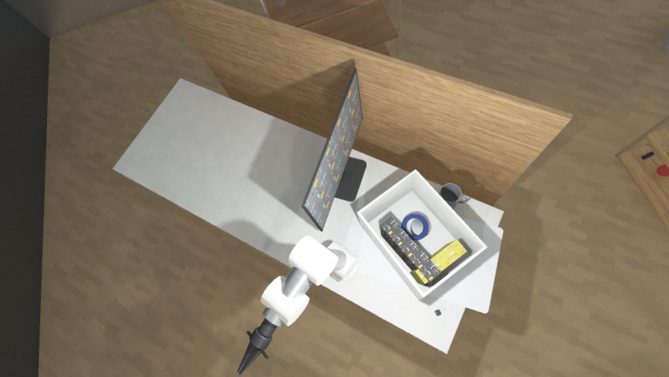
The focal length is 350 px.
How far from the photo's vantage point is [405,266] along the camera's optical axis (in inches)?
59.16

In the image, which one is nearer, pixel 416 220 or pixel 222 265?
pixel 416 220

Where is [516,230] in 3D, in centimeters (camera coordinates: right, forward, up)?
(119.3, 228.4, -27.7)

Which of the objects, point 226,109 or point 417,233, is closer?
point 417,233

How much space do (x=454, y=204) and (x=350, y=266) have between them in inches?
20.58

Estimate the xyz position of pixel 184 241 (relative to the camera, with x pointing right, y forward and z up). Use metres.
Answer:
(-1.118, 2.598, -0.399)

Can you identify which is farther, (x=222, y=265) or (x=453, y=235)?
(x=222, y=265)

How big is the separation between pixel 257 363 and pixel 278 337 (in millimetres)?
202

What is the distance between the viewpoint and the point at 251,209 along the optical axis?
67.24 inches

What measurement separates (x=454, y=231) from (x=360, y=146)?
0.921 meters

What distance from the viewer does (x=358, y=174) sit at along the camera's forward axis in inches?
66.08

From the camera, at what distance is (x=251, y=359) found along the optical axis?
1116 millimetres

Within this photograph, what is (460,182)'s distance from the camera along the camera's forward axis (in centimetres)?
195.1

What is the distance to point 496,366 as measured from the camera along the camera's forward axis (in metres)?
2.034

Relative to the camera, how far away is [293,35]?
1.492m

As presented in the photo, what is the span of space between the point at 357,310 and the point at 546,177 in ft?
5.126

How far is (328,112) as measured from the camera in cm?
198.4
